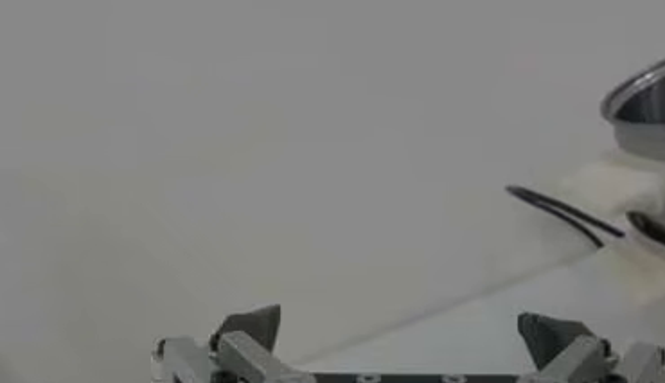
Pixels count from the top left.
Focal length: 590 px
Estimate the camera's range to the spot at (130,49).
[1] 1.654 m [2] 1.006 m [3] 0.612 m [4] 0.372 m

3

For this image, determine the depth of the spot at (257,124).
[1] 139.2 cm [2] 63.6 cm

2

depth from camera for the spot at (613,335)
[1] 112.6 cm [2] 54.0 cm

2

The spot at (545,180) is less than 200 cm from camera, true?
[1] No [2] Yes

2

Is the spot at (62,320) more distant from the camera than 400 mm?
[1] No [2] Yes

2

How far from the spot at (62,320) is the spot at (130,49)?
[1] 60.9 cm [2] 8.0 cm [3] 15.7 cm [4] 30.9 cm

4

